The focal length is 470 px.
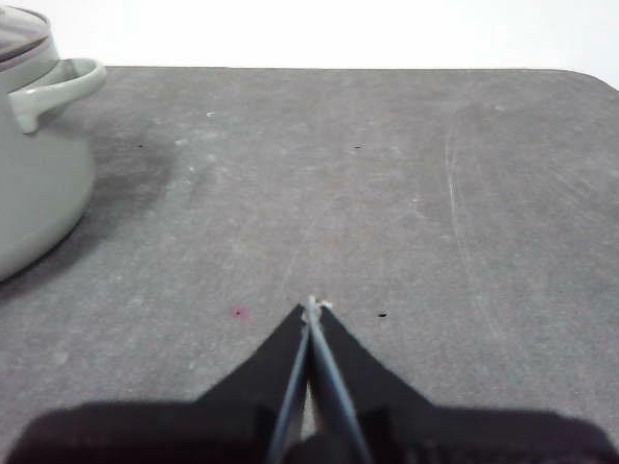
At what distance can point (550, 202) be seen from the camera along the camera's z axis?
40.2cm

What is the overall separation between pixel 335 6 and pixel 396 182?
0.357 m

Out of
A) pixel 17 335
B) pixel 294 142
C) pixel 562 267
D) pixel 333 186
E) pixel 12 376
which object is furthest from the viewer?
pixel 294 142

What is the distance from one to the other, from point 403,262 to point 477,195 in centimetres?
12.4

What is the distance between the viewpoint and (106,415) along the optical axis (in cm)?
5.6

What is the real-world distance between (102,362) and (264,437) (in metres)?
0.231

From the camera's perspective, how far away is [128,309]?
297 mm

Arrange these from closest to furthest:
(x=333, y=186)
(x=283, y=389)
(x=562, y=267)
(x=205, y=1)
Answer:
(x=283, y=389) → (x=562, y=267) → (x=333, y=186) → (x=205, y=1)

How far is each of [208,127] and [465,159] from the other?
0.281 meters

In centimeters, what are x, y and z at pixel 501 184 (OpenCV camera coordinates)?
(17.6, -4.4, 42.9)

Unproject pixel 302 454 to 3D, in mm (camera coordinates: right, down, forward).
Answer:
(-1, 43, 91)

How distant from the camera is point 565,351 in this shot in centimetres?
27.0

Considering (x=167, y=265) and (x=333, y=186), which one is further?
(x=333, y=186)

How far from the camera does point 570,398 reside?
244 millimetres

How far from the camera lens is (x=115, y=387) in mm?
251

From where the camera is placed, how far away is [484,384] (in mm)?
252

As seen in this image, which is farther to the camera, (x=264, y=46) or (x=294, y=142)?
(x=264, y=46)

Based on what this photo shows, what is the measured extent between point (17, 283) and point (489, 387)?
0.300 metres

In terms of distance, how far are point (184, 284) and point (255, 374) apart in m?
0.241

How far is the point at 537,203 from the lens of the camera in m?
0.401

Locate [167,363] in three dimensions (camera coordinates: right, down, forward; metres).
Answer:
(-0.079, 0.073, 0.264)

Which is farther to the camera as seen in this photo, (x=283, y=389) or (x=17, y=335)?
(x=17, y=335)

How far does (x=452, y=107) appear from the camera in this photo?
1.939 ft
